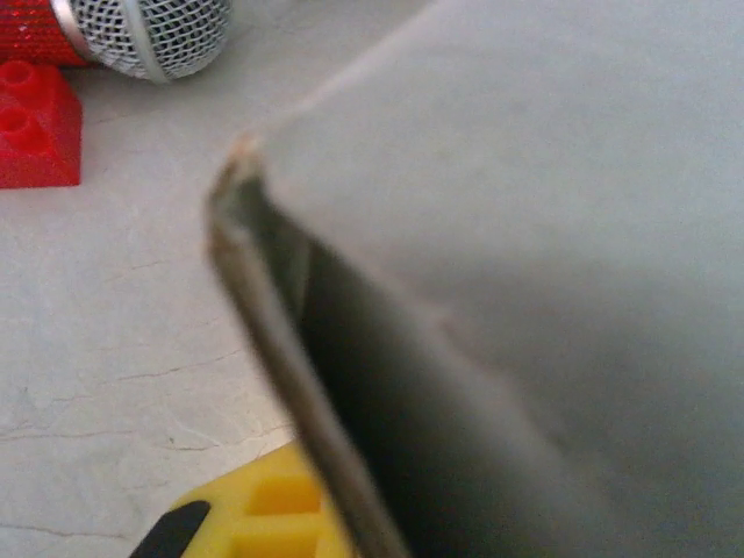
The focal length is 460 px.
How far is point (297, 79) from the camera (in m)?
0.173
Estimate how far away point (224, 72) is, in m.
0.170
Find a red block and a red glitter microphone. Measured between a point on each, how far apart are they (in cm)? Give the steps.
Red block: pixel (40, 107), depth ≈ 13.4 cm
Red glitter microphone: pixel (31, 23), depth ≈ 12.8 cm
Difference in the image plane ≈ 2.1 cm
Depth difference = 13.4 - 12.8 = 0.6 cm
Distance = √(difference in the image plane² + depth difference²) = √(2.1² + 0.6²) = 2.2 cm
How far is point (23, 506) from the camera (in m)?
0.119
